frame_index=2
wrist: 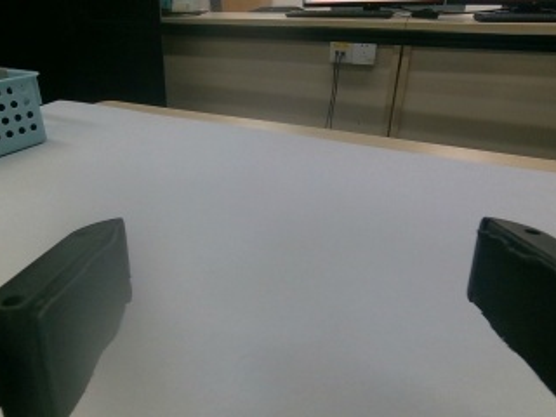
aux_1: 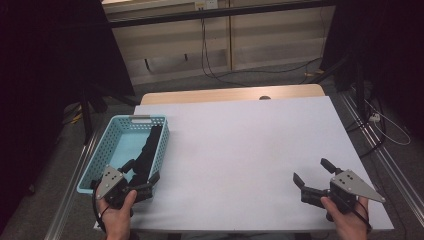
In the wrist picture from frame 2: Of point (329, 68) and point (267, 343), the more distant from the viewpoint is point (329, 68).
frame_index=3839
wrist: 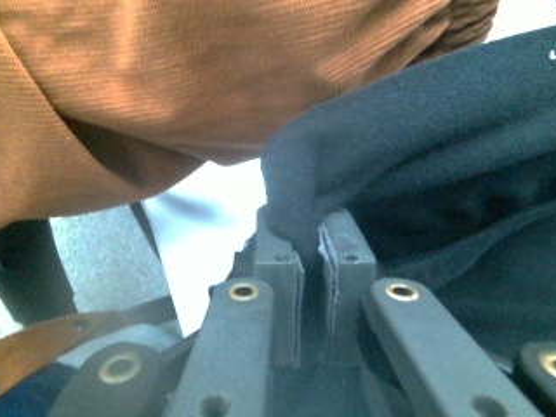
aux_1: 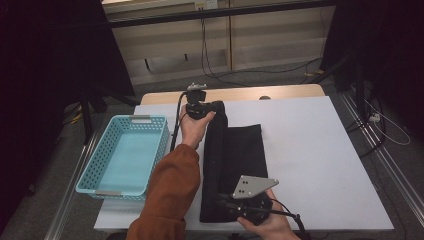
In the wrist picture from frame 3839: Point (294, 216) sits 93 mm from the camera.
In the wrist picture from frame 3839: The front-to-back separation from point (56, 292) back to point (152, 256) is 719 mm.
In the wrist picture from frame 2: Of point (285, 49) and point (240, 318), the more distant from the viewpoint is point (285, 49).
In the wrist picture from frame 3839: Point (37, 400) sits 254 mm from the camera.
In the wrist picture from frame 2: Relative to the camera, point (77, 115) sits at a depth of 572 mm.
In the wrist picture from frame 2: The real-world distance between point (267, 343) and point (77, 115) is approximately 525 mm.
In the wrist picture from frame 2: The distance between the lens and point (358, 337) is 208 mm.
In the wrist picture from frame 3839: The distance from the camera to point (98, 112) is 123 mm.
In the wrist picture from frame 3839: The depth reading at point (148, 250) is 1127 mm.
